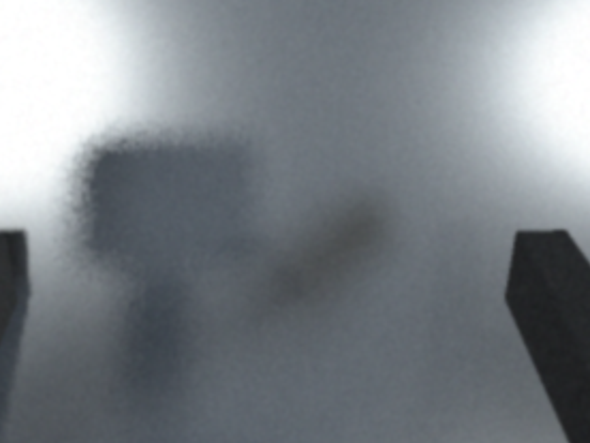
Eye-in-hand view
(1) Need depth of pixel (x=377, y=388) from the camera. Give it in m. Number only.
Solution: 0.190
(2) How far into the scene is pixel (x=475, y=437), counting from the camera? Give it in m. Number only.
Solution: 0.198
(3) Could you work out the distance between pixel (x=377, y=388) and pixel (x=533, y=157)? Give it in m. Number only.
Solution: 0.068
